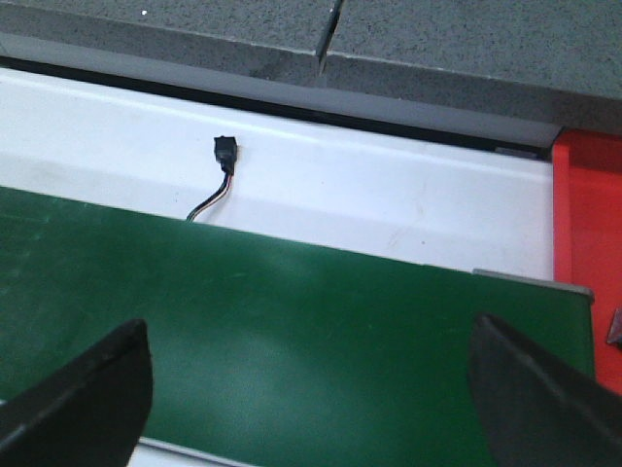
Query: Sideways move to line up with the red tray @ (586, 158), please. Give it in inches. Return JSON. Count right as positive.
Result: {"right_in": 9.8}
Query: What's the forward offset of the red tray @ (586, 158) from the fingertips along the tool axis? Give it in inches. Return JSON.
Result: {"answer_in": 13.3}
